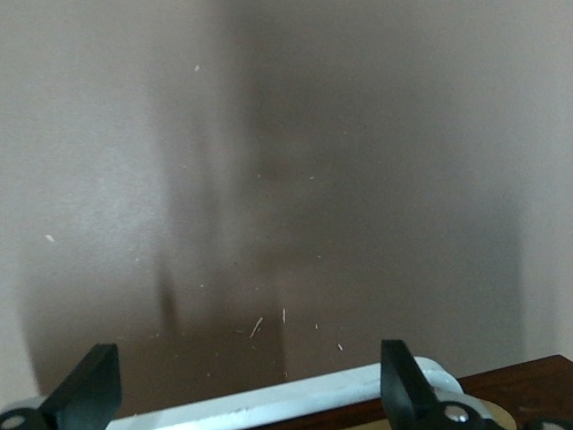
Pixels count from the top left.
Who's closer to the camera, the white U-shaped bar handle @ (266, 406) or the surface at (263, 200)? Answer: white U-shaped bar handle @ (266, 406)
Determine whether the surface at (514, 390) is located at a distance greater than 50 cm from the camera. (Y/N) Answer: N
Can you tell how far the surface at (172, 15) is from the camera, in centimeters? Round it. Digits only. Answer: 27
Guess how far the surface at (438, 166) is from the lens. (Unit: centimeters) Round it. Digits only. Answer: 32
